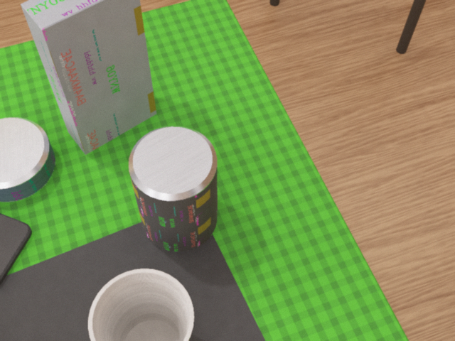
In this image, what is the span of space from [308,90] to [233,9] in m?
0.348

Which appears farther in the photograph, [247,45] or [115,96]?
[247,45]

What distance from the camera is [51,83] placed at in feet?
1.848

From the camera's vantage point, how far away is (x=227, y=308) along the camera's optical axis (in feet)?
1.774

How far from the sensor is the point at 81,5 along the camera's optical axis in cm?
48.4

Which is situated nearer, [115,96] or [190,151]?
[190,151]

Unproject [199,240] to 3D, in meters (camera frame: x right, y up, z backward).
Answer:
(-0.026, -0.066, -0.557)

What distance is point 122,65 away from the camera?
560 mm

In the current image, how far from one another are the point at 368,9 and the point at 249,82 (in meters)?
1.136

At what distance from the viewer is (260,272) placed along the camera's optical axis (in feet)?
1.836

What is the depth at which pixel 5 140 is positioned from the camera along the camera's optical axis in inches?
23.30

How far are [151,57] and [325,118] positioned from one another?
0.859m

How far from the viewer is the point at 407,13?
168.5 centimetres

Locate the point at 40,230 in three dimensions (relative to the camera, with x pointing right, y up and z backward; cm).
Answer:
(-18.2, -5.9, -57.9)

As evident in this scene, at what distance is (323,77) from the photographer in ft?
5.113

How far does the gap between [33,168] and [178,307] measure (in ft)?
0.678

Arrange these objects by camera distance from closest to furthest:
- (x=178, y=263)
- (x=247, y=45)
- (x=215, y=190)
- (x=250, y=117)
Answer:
(x=215, y=190) → (x=178, y=263) → (x=250, y=117) → (x=247, y=45)
